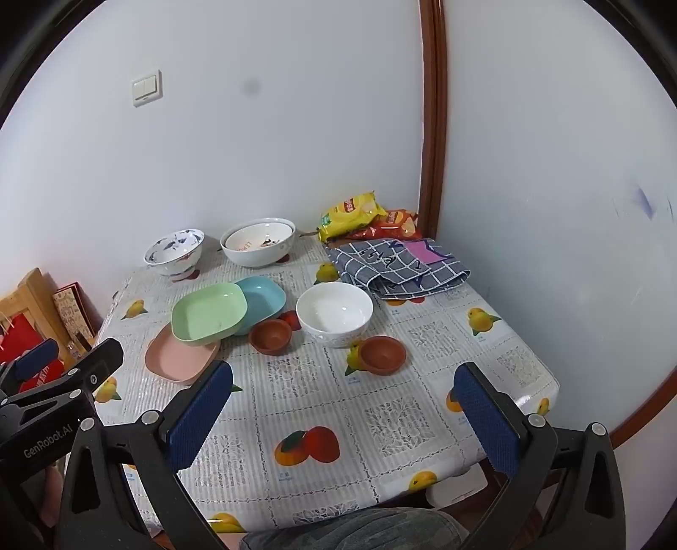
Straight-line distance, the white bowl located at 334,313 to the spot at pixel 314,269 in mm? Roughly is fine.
167

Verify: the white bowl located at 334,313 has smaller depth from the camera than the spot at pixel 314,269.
Yes

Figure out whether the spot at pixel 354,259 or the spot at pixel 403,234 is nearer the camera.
spot at pixel 354,259

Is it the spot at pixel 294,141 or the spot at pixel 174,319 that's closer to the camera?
spot at pixel 174,319

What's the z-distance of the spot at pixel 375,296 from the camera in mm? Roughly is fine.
520

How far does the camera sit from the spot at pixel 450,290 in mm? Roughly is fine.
530

